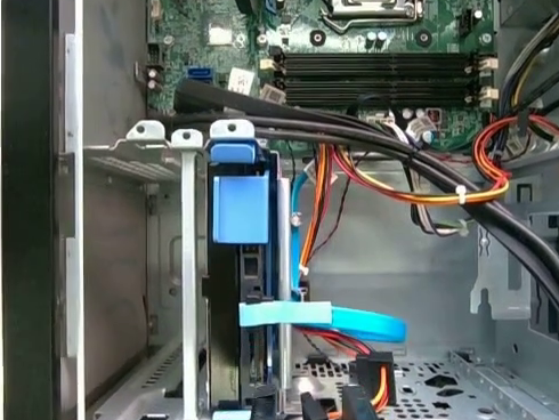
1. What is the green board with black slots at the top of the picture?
A computer motherboard
2. The black power plug at (314, 417) is how far from the camera?
15.4 cm
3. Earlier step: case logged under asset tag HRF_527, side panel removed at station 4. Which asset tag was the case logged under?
The case was logged under asset tag HRF_527.
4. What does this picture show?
It shows the inside of an open computer case, with a green circuit board, bundles of cables and a drive bay with blue plastic parts.
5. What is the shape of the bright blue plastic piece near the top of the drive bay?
It is roughly rectangular.
